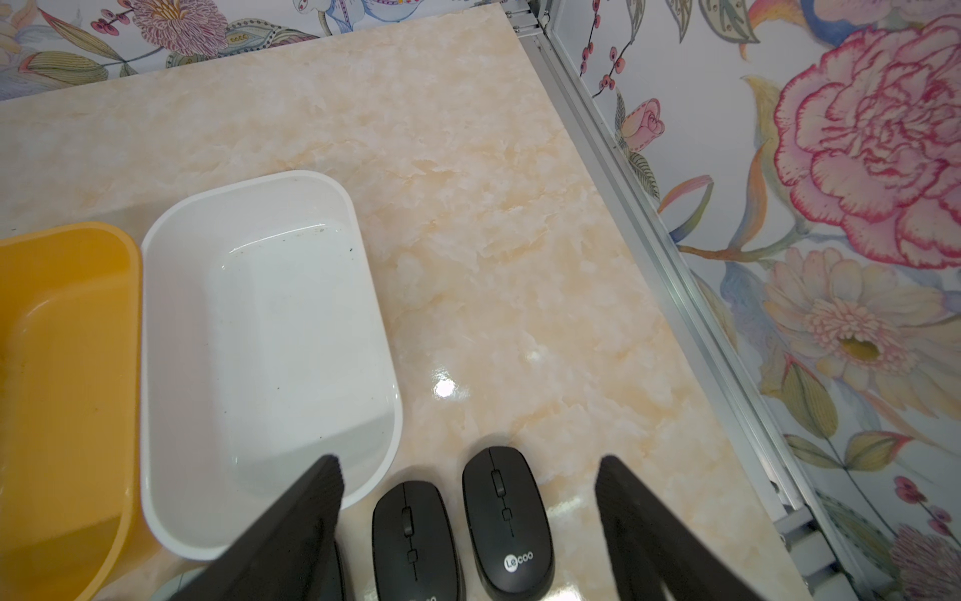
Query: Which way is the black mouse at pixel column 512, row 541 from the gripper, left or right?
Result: right
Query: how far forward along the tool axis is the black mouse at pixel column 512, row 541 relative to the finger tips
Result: approx. 8 centimetres
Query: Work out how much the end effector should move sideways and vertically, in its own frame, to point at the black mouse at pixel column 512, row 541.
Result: 3 centimetres right, 17 centimetres down
